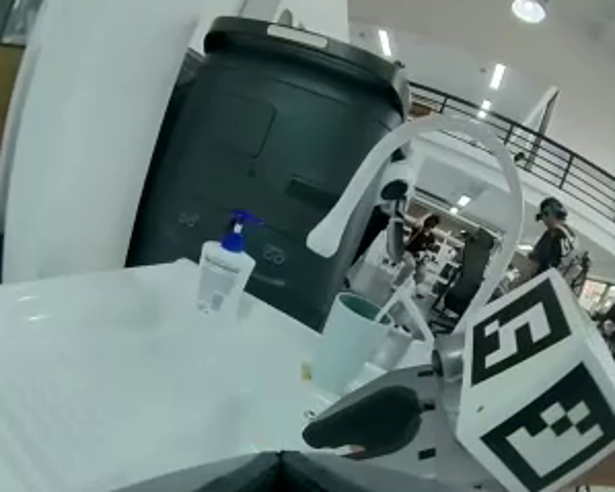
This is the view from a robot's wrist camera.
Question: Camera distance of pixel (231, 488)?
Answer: It's 0.066 metres away.

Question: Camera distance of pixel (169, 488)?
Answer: It's 0.062 metres away.

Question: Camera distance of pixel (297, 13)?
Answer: It's 2.134 metres away.

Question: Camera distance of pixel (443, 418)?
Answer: It's 0.160 metres away.

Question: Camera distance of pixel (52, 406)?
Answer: It's 0.190 metres away.

